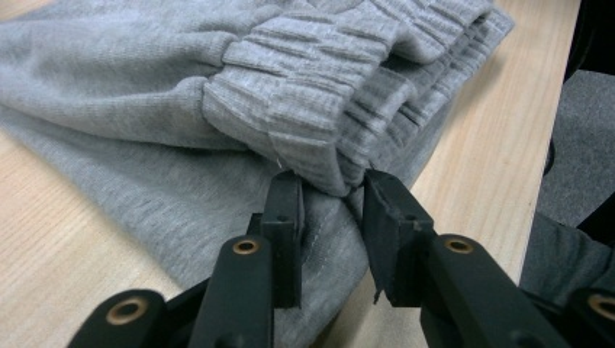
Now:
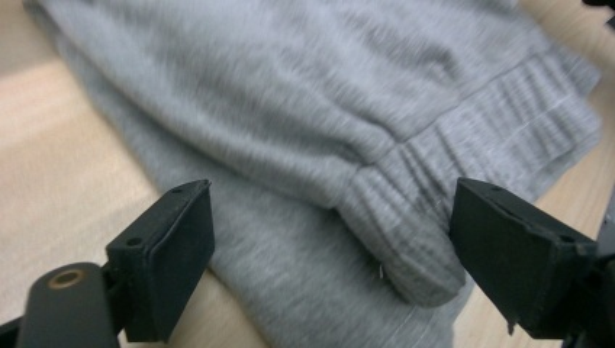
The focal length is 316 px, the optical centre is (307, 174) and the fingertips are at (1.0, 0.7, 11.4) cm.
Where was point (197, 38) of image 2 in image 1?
[80, 50]
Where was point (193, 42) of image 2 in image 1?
[79, 53]
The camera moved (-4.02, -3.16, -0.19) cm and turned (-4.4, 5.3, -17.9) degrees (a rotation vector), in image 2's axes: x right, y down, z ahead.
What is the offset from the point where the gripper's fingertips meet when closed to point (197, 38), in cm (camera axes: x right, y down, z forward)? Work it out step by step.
Same point in image 1: (80, 50)
Lens distortion: small
With the camera's turn undone = (80, 50) rotated by (4.4, -5.3, 17.9) degrees = (82, -66)
Parallax in x = 82 - 197 = -115 px
Pixels from centre = 82 - 307 = -225 px
Depth = (focal length × move right - pixels from centre × move ahead) / parallax = (316 × (-4.02) - (-225) × (-0.19)) / (-115) = (-1270.32 - 42.75) / (-115) = -1313.07 / (-115) = 11.4 cm
Right of the camera = (x - centre x) × depth / focal length = (197 - 307) × 11.4 / 316 = -4.0 cm
Down from the camera = (y - centre y) × depth / focal length = (38 - 174) × 11.4 / 316 = -4.9 cm
From the fingertips = (right, down, depth) - fingertips = (-4.0, -4.9, 11.4) - (1.0, 0.7, 11.4) = (-5.0, -5.6, 0.0) cm
Is that point where the fingertips would close? no
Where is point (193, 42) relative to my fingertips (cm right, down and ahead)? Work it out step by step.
Same point in image 1: (79, 53)
Lens distortion: small
With the camera's turn undone = (79, 53) rotated by (4.4, -5.3, 17.9) degrees = (80, -63)
Parallax in x = 80 - 193 = -113 px
Pixels from centre = 80 - 307 = -227 px
Depth = (focal length × move right - pixels from centre × move ahead) / parallax = (316 × (-4.02) - (-227) × (-0.19)) / (-113) = (-1270.32 - 43.13) / (-113) = -1313.45 / (-113) = 11.6 cm
Right of the camera = (x - centre x) × depth / focal length = (193 - 307) × 11.6 / 316 = -4.2 cm
Down from the camera = (y - centre y) × depth / focal length = (42 - 174) × 11.6 / 316 = -4.8 cm
From the fingertips = (right, down, depth) - fingertips = (-4.2, -4.8, 11.6) - (1.0, 0.7, 11.4) = (-5.2, -5.5, 0.2) cm
Is that point where the fingertips would close? no
